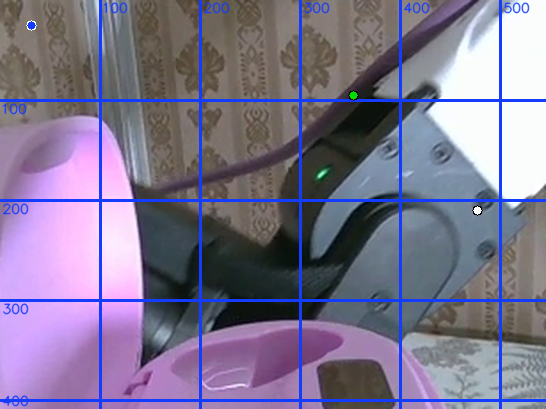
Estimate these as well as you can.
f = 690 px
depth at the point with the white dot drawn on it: 230 millimetres
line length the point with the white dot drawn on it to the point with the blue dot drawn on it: 677 millimetres
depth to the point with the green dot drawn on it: 270 millimetres
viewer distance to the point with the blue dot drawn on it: 782 millimetres
